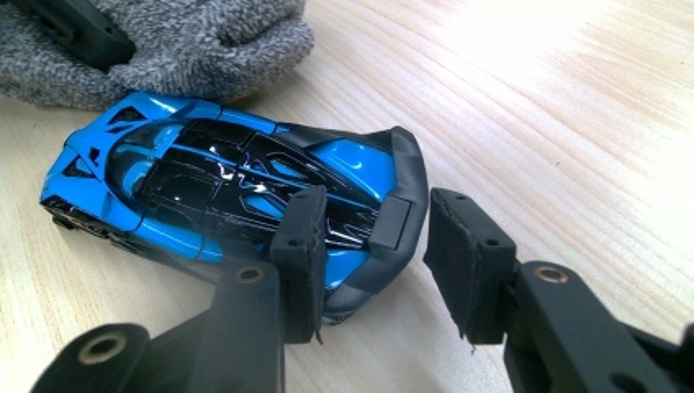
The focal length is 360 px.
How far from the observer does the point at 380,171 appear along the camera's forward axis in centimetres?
10.0

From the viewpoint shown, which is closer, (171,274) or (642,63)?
(171,274)

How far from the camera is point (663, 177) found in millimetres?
150

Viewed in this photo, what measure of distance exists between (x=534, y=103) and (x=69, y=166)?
199 mm

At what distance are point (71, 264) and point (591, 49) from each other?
0.897 feet

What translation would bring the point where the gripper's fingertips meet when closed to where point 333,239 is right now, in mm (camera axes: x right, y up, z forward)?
(-12, -5, -20)

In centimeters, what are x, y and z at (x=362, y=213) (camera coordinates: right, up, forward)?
(0.4, -0.5, 9.5)

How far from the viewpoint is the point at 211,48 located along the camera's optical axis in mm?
141

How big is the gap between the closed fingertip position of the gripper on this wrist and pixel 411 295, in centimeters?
3.5

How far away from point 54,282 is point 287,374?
3.80 inches

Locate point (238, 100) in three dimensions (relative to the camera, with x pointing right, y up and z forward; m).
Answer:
(-0.056, 0.049, 0.184)

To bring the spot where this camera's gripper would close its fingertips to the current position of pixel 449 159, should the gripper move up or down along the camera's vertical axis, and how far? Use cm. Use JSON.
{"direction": "up", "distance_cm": 2.3}

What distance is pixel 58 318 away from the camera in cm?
12.6

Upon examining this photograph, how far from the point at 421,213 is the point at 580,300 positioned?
0.132ft

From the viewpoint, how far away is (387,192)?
3.83 inches

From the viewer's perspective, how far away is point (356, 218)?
0.310 ft

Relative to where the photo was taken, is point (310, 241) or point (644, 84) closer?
point (310, 241)

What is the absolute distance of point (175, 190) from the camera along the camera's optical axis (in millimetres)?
101

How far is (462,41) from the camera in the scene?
0.20 metres

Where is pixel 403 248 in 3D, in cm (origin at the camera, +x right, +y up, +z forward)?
(1.4, -1.3, 8.8)

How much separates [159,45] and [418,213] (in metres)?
0.13

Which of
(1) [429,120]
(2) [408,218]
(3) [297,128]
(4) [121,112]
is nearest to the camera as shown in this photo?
(2) [408,218]

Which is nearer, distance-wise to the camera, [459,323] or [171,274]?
[459,323]

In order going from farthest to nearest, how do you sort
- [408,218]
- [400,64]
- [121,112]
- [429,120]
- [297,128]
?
[400,64] → [429,120] → [121,112] → [297,128] → [408,218]

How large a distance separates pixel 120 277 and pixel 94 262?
0.045 ft

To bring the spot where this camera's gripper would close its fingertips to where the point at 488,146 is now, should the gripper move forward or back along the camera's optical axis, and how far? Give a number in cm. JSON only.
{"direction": "forward", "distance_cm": 5.0}

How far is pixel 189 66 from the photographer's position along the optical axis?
0.14 meters
